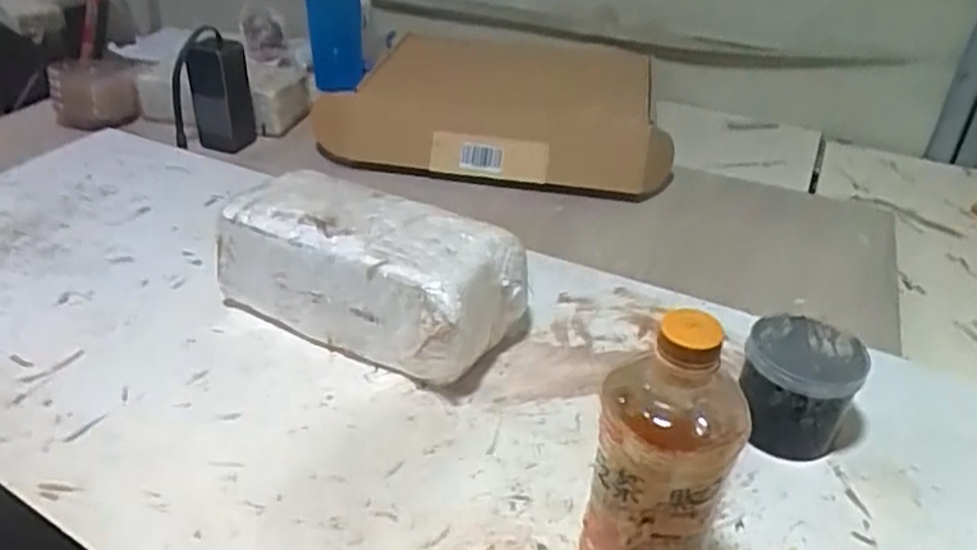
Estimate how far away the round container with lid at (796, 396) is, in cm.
56.9
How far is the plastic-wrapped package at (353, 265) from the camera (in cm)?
64.4
